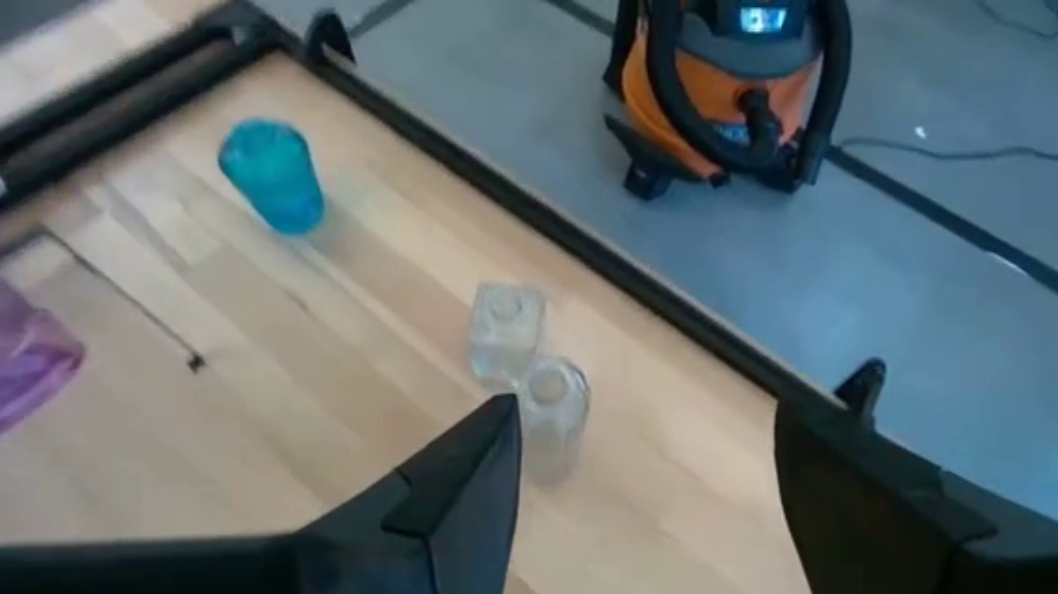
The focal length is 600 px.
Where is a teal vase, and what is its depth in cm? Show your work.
Pixel: (270, 173)
Endpoints: (248, 200), (309, 146)
Size in pixels = √((309 − 248)² + (200 − 146)²) = 81 px
Actual size ≈ 6.8 cm
Depth = focal length × actual size ÷ size in pixels = 600 × 6.8 ÷ 81 = 50.4 cm
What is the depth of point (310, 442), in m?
0.465
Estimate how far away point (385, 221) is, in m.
0.561
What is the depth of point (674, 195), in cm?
167.8
